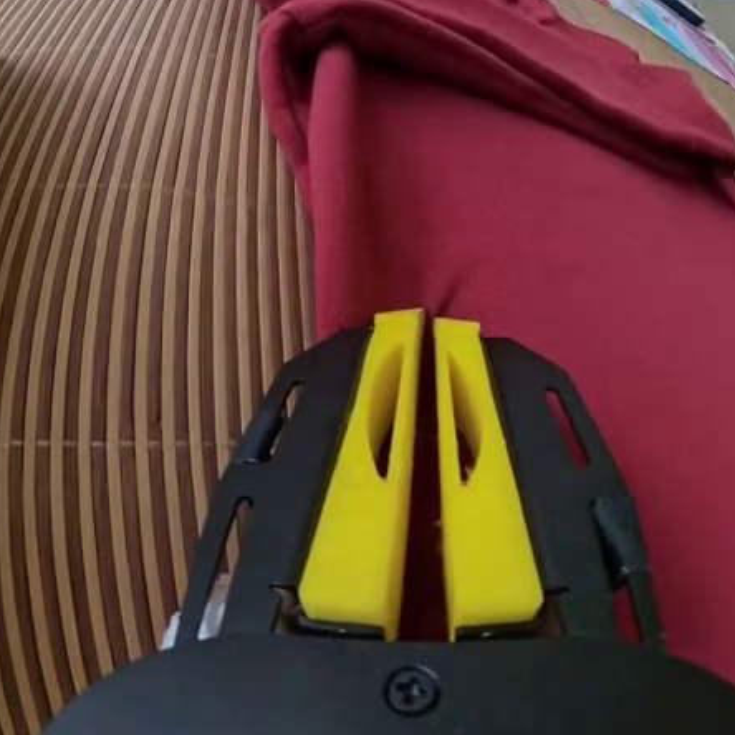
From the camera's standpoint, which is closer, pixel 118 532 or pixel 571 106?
pixel 118 532

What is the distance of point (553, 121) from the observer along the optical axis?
0.240 meters

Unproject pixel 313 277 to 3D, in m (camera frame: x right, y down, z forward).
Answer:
(-0.018, -0.030, 0.153)

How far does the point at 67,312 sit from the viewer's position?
0.117 meters

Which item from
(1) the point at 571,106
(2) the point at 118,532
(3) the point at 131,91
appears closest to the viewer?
(2) the point at 118,532

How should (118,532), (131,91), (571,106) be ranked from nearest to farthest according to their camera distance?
(118,532)
(131,91)
(571,106)

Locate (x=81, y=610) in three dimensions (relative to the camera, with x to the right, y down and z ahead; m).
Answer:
(-0.067, 0.056, 0.090)

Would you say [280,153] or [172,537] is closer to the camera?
[172,537]

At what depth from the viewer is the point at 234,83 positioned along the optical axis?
176 millimetres

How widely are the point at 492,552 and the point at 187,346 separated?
0.319 feet

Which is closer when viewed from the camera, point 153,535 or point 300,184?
point 153,535

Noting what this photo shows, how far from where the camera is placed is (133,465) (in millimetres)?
109

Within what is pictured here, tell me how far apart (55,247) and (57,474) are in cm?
6.7

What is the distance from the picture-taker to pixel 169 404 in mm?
119

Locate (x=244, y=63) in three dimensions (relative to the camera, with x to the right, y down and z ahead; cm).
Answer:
(-6.2, -13.7, 18.3)

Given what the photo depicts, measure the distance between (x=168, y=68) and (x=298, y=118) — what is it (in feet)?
0.214

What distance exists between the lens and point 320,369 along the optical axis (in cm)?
10.4

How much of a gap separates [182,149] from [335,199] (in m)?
0.062

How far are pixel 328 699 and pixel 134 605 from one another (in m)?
0.070

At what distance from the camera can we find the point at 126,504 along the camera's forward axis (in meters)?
0.104

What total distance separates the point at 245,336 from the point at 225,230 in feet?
0.126

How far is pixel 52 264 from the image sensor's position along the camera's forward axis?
0.120 metres

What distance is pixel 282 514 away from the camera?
76mm
